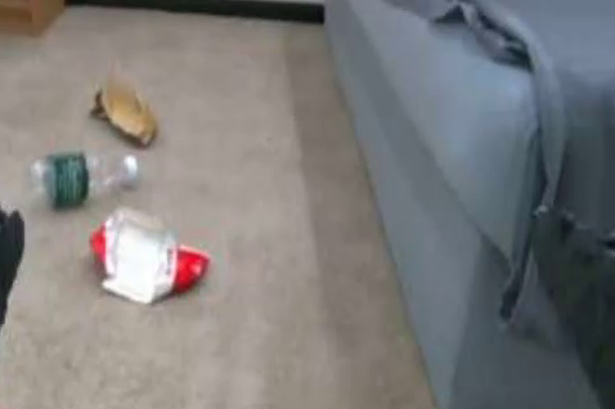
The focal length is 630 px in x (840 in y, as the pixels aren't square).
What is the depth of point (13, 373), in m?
0.701
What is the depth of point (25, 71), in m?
1.493
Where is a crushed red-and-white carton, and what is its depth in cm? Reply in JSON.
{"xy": [146, 265], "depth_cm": 82.5}
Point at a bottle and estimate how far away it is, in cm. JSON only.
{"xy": [68, 178], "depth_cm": 96.3}
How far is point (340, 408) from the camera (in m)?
0.690
